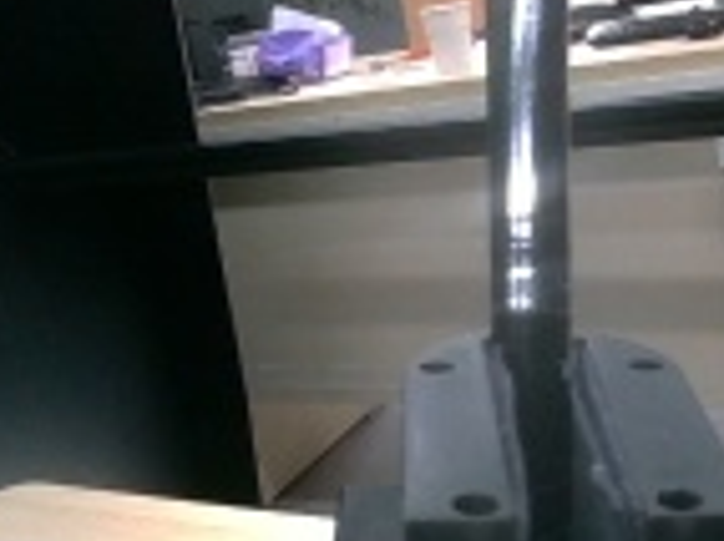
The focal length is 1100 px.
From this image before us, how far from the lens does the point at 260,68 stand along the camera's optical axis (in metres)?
1.993

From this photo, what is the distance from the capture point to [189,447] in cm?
152.3

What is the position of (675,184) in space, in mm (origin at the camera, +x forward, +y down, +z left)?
(1424, -111, -412)

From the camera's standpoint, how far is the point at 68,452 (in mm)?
1655

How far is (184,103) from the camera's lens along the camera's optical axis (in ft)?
4.485

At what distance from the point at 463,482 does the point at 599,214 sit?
1.453 m

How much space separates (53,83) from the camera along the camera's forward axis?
145.7 cm

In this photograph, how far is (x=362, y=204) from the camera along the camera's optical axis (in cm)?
168.5

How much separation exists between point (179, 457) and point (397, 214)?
1.564 ft

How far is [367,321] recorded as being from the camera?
175.7cm

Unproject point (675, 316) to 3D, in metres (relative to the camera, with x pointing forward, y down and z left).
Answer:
(1.483, 0.063, -0.433)

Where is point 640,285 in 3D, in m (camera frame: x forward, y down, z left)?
(1.495, 0.022, -0.386)

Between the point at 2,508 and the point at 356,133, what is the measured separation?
68.3 centimetres

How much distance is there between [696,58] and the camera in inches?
53.63

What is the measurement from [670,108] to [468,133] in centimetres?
21.7

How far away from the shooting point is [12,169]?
149.8 cm
